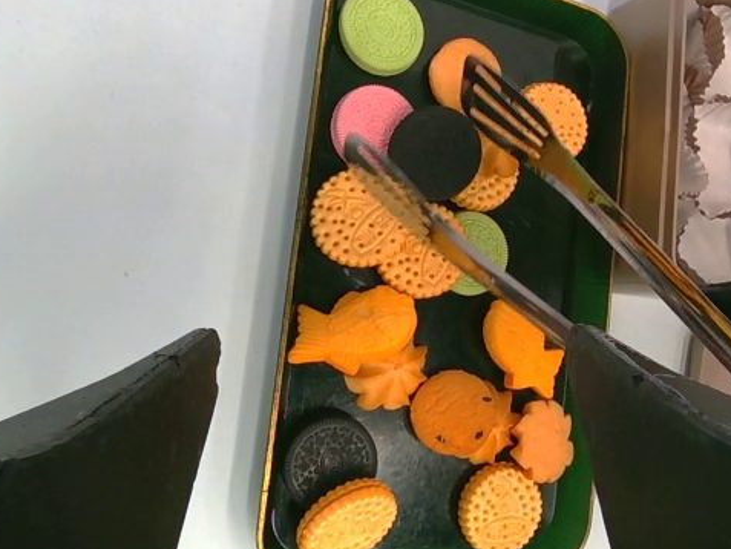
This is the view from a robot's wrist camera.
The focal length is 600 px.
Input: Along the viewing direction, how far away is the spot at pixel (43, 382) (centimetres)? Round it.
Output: 25
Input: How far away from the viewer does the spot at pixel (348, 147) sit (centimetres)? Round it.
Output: 29
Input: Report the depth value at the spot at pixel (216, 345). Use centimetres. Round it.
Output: 15
